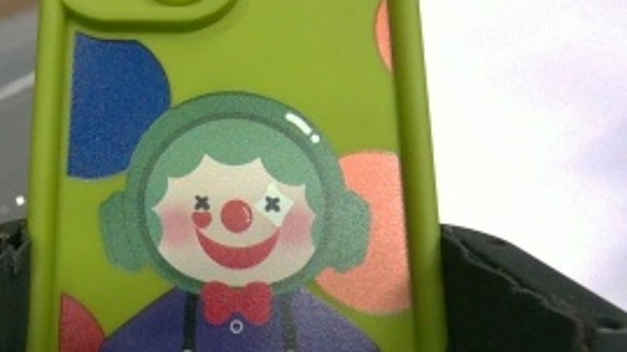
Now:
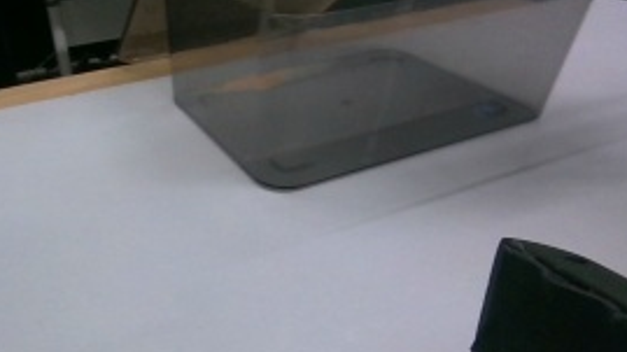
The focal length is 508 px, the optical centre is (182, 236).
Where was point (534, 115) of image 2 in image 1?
hidden
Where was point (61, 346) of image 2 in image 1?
out of view
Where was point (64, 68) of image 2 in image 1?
out of view
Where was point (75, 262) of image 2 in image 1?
out of view
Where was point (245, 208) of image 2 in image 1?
out of view
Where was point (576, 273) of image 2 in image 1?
on the gripper
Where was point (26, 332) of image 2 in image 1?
out of view
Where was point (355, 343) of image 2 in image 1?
out of view
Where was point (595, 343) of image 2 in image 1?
on the gripper
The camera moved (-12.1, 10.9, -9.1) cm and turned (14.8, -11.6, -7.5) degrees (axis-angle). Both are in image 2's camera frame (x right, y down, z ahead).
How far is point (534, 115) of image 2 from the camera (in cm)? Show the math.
In image 1: hidden, so can't triangulate
Estimated depth ≈ 34.4 cm
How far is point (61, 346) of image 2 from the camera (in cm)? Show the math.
In image 1: out of view, so can't triangulate
Estimated depth ≈ 21.3 cm
